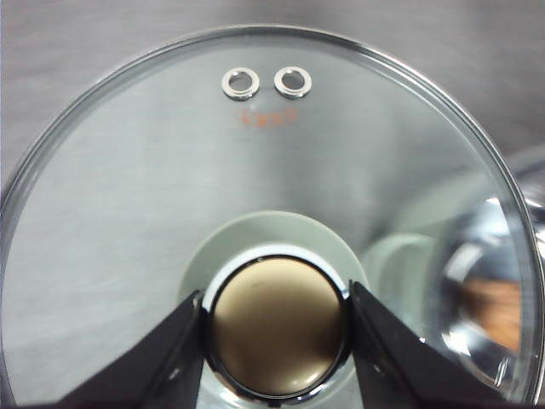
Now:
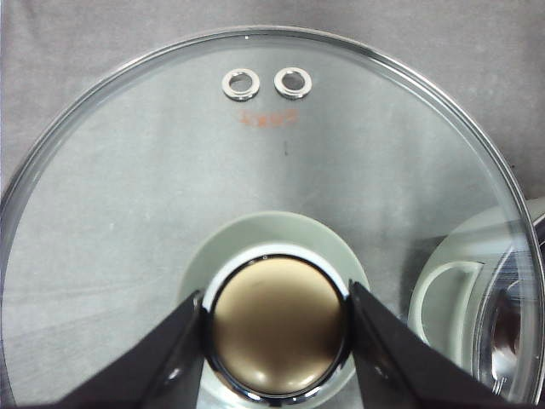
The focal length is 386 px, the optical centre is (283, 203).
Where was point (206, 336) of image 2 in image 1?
on the gripper
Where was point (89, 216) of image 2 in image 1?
[42, 221]
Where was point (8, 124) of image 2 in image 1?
out of view
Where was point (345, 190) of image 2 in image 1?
[302, 174]
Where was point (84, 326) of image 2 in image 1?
[45, 332]
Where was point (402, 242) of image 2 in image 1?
[362, 221]
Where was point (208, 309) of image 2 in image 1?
on the gripper
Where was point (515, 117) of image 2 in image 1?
[465, 87]
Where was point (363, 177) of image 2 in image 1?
[319, 160]
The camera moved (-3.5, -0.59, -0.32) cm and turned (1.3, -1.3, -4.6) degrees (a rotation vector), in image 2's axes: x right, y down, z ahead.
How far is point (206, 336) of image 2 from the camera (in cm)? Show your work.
Match in image 1: it moves with the camera, so can't triangulate
Depth by eye ≈ 10.4 cm
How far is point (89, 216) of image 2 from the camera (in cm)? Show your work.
Match in image 1: (42, 221)
Lens distortion: small
Without the rotation = (42, 221) rotated by (-1.3, 1.3, 4.6) degrees = (53, 211)
Disparity in x = 53 - 89 = -36 px
Pixels from centre = 53 - 283 = -230 px
Depth = (focal length * move right - pixels from centre * move ahead) / disparity = (386 * (-3.5) - (-230) * (-0.32)) / (-36) = (-1351 - 73.6) / (-36) = -1424.6 / (-36) = 39.6 cm
